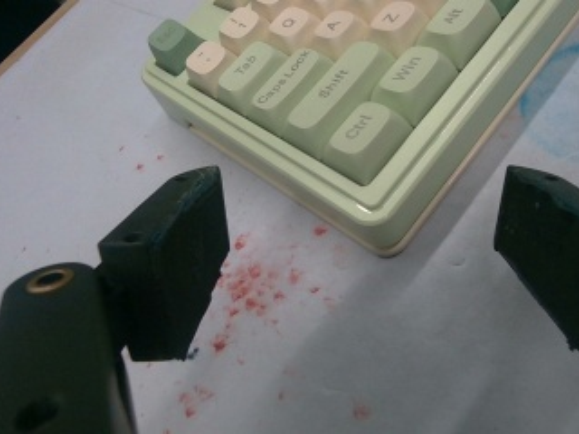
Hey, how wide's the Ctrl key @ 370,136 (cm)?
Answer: 2.2 cm
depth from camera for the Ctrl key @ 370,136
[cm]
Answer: 10.8 cm
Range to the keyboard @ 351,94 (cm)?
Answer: 11.9 cm
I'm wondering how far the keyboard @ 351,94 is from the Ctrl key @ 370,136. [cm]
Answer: 1.9 cm
